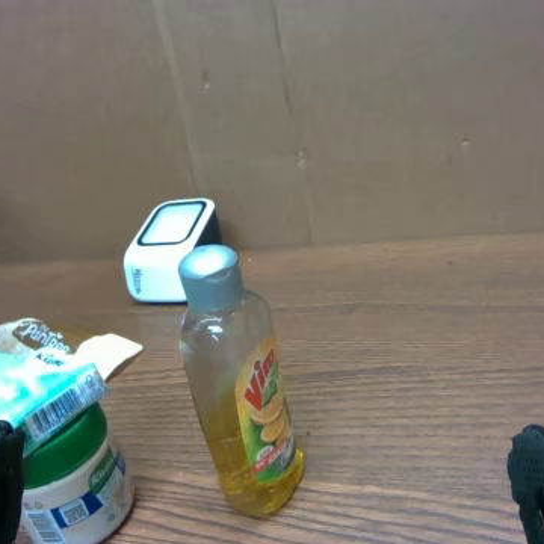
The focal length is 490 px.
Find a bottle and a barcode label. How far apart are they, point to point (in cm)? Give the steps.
Bottle: pixel (230, 360), depth ≈ 25.4 cm
Barcode label: pixel (43, 523), depth ≈ 27.7 cm
Difference across the image ≈ 14.7 cm
Depth difference = 27.7 − 25.4 = 2.3 cm
Distance = √(difference across the image² + depth difference²) = √(14.7² + 2.3²) = 14.9 cm
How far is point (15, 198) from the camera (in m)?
0.758
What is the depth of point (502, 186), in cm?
55.7
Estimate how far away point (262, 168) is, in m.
0.625
